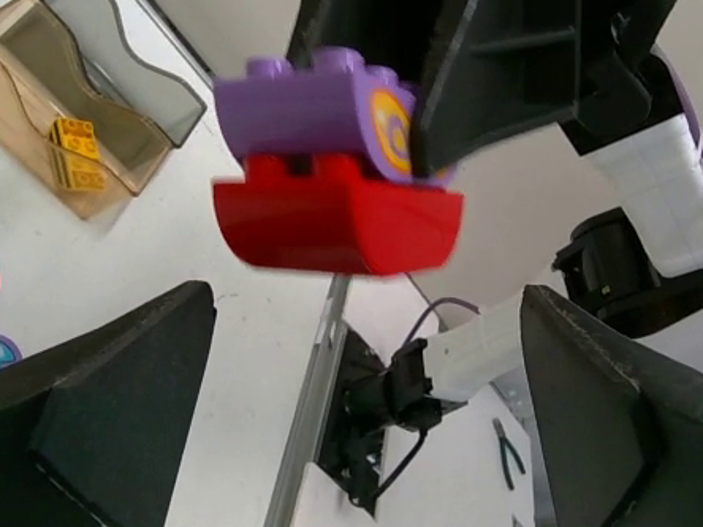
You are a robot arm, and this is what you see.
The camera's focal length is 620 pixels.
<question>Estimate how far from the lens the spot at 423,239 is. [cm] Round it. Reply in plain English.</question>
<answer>Maybe 14 cm.</answer>
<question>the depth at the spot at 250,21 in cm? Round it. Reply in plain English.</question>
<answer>Around 78 cm.</answer>
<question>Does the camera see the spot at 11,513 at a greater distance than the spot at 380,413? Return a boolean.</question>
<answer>false</answer>
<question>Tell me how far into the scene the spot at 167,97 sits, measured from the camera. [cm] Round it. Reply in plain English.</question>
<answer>That's 61 cm.</answer>
